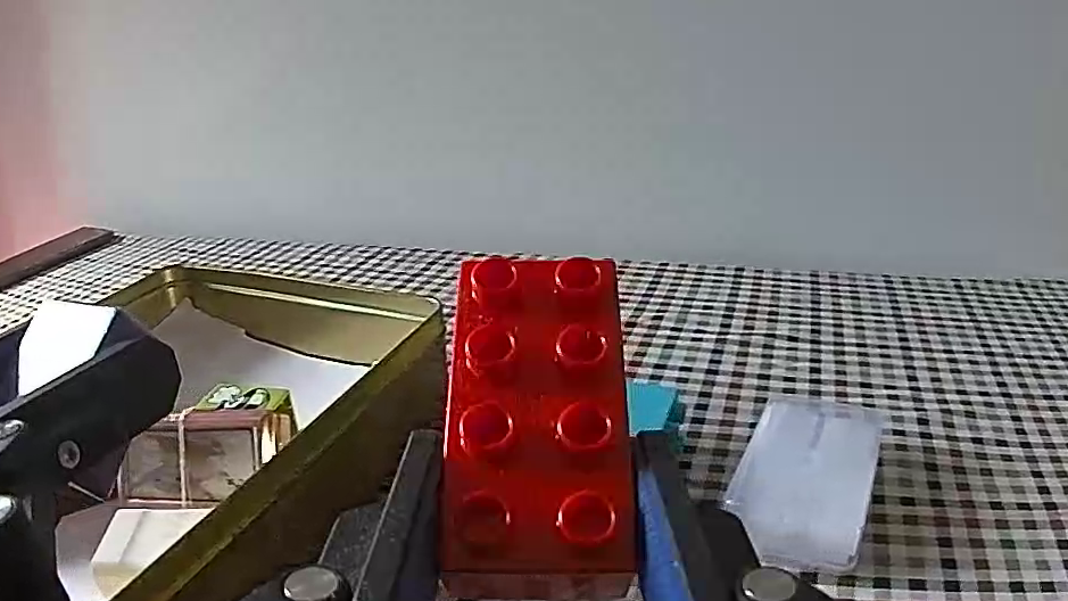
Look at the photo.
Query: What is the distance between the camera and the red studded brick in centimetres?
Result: Approximately 11.2 cm
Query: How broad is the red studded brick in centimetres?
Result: Approximately 3.0 cm
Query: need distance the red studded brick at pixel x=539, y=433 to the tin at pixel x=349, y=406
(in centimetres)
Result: Approximately 15.2 cm
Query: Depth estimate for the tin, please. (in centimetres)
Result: Approximately 24.6 cm
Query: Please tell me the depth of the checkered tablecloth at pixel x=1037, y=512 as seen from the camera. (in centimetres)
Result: Approximately 21.6 cm
